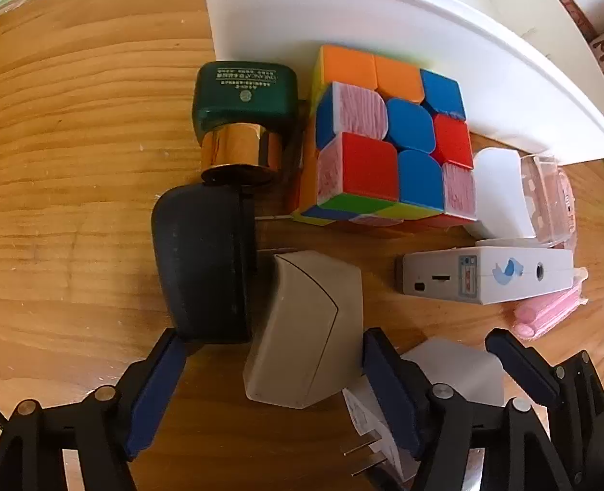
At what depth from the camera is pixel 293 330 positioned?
100mm

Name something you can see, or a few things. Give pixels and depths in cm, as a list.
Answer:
- beige wedge-shaped block (303,333): 10.1 cm

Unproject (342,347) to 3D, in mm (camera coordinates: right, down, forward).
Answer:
(16, 38, 105)

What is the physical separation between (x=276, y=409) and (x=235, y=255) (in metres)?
0.08

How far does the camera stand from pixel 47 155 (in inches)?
4.01

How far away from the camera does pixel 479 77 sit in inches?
3.66

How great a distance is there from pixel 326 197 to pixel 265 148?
0.03 m

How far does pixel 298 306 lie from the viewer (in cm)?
10.1

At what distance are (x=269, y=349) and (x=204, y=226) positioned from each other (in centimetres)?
4.8

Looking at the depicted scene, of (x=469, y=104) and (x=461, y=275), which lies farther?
(x=469, y=104)

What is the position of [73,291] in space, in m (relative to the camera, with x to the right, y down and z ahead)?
(-0.102, 0.020, 0.102)

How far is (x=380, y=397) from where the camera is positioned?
8.8 centimetres

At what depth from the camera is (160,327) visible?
0.366 feet

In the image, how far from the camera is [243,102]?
0.09 meters

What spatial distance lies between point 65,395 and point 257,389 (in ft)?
0.33

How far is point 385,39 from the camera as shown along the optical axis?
0.259 feet

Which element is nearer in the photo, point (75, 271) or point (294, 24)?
point (294, 24)

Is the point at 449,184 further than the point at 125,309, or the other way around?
the point at 125,309
